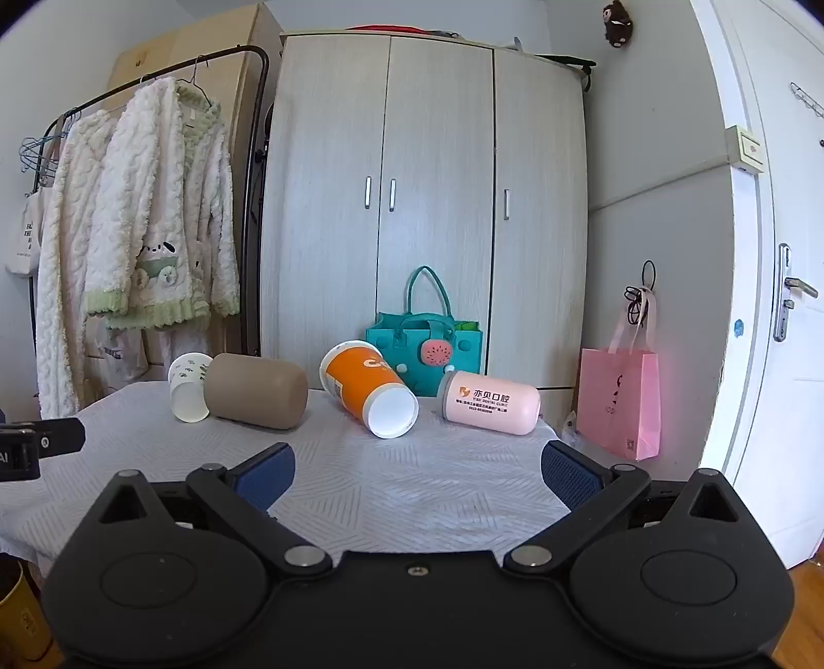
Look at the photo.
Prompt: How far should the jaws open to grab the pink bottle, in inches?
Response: 2.2 inches

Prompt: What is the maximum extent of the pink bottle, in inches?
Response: 4.5 inches

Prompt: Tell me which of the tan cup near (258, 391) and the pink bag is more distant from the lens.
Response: the pink bag

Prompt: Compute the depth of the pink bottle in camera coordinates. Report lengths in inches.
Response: 15.9 inches

